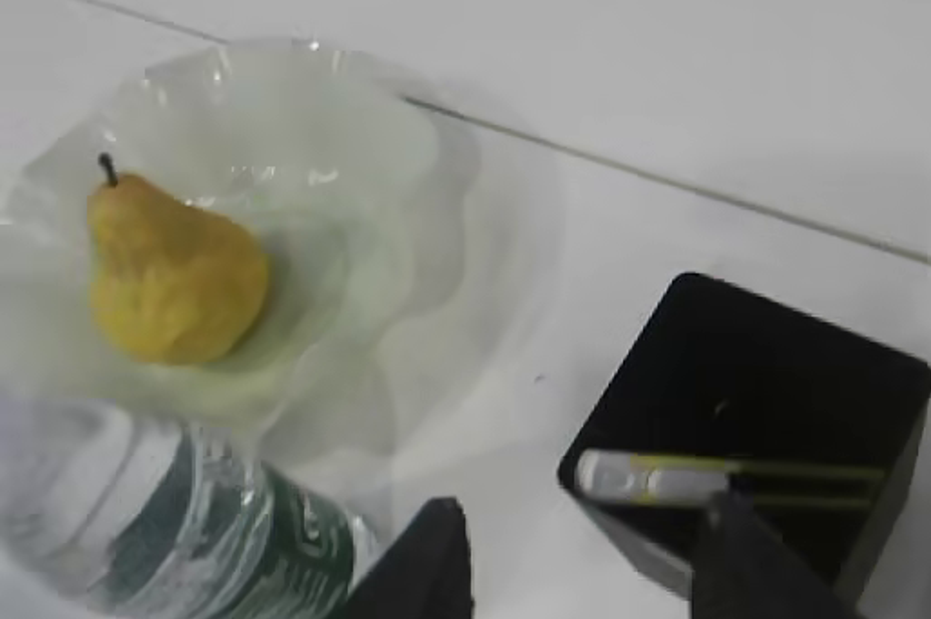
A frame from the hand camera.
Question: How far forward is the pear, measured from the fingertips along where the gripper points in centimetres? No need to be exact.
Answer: Only counting the approach direction, the pear is forward of the fingertip plane by 26cm.

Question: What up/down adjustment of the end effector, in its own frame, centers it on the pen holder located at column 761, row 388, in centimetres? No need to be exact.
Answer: For the arm to point straight at the pen holder located at column 761, row 388, its up/down shift in the gripper's frame is 4cm down.

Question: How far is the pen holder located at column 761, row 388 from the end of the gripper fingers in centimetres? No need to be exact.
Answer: Measured from the fingertips, the pen holder is 13cm away.

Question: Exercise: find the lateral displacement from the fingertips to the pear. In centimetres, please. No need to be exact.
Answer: The left/right gap between the gripper fingers and the pear measures 16cm to the left.

